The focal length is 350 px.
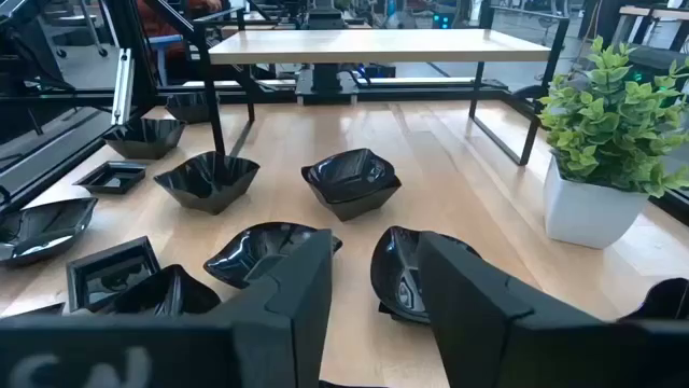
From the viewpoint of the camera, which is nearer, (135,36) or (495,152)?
(495,152)

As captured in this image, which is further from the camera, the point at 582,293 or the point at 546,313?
the point at 582,293

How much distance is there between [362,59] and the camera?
413mm

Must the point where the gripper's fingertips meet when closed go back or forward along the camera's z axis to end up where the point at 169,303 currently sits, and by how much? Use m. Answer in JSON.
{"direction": "forward", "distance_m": 0.124}

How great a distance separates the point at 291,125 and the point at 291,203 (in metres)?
0.254

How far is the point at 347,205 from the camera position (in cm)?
35.3

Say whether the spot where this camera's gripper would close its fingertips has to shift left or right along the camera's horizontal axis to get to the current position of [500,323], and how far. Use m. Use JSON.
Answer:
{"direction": "right", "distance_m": 0.017}

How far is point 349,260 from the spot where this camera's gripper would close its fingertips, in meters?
0.219

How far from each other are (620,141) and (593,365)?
11.62 inches

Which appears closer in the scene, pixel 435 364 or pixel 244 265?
pixel 435 364

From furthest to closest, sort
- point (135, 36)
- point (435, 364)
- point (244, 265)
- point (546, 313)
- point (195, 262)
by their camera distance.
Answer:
point (135, 36) → point (195, 262) → point (244, 265) → point (435, 364) → point (546, 313)

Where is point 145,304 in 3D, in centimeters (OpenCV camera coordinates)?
(-13.4, 7.7, 23.7)

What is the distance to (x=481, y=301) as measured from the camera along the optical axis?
0.221 feet

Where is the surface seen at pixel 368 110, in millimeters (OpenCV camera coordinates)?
(51, -161, 692)

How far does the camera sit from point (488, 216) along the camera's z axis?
1.260ft

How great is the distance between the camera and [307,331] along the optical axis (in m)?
0.069

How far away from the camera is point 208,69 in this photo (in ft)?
1.324

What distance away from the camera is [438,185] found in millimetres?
440

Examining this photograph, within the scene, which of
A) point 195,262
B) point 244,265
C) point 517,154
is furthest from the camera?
point 517,154

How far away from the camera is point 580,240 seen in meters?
0.331

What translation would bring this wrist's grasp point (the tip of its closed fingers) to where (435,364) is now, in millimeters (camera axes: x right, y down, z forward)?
(51, 97, 123)

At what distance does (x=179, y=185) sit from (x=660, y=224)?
0.517 meters

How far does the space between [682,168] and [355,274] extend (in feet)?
0.878

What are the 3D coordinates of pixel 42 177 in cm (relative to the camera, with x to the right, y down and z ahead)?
(-39.2, -1.9, 45.1)

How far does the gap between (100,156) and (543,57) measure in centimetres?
61.9

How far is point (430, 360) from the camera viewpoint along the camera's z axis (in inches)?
9.22

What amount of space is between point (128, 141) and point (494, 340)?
1.776 feet
